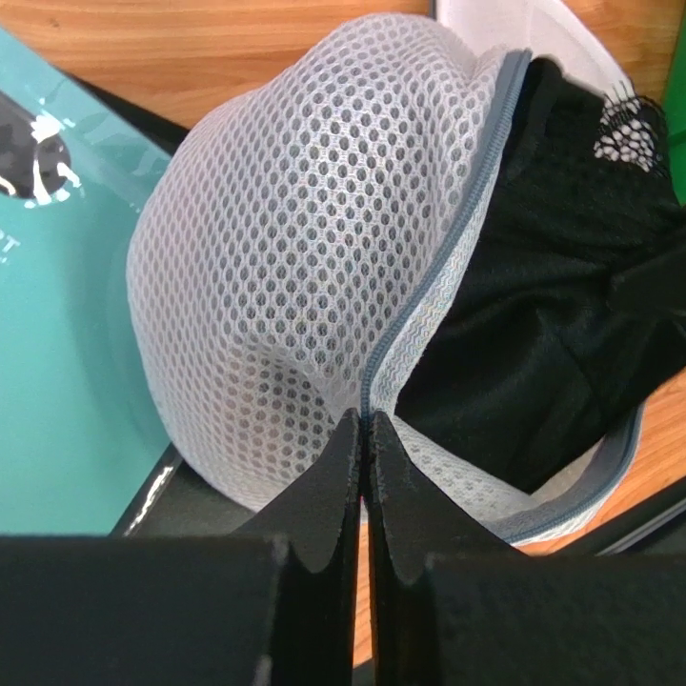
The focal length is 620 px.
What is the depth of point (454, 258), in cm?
14.2
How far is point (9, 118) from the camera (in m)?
0.221
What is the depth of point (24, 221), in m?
0.220
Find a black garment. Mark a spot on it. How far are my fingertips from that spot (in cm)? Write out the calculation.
Where the fingertips would meet: at (365, 427), depth ≈ 14.9 cm
Black garment: at (539, 365), depth ≈ 16.7 cm
Forward = object depth − fingertip depth = 16.7 − 14.9 = 1.8 cm
Right of the fingertips ≈ 4.7 cm
Down from the fingertips ≈ -1.4 cm
Straight-line distance = √(forward² + right² + down²) = √(1.8² + 4.7² + (-1.4)²) = 5.2 cm
